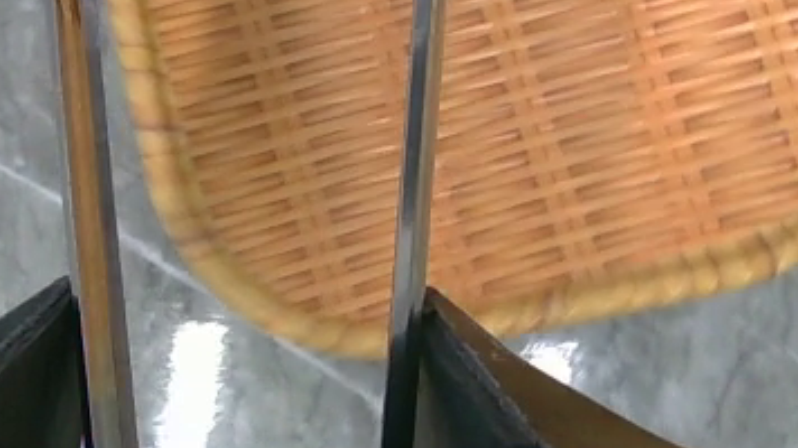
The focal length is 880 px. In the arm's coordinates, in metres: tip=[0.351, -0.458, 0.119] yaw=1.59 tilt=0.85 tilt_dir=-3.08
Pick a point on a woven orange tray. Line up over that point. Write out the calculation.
Woven orange tray: pixel (682, 90)
Going straight down, the gripper lands at: (278, 255)
Error right in the image ≈ 0.105 m
Error up in the image ≈ 0.044 m
Image right, in the arm's axes = (cos(yaw), sin(yaw)) = (cos(1.59), sin(1.59)) = (-0.019, 1.000)
Image up, in the arm's axes = (-sin(yaw), cos(yaw)) = (-1.000, -0.019)
Move = error right × image right + error up × image up = 0.105 × (-0.019, 1.000) + 0.044 × (-1.000, -0.019) = (-0.046, 0.104) m
Goal = tip + move = (0.351, -0.458) + (-0.046, 0.104) = (0.305, -0.354) m
Length of the move = √((-0.046)² + 0.104²) = 0.114 m
Already lined up (within 0.02 m)? 0.114 ≥ 0.02, so no
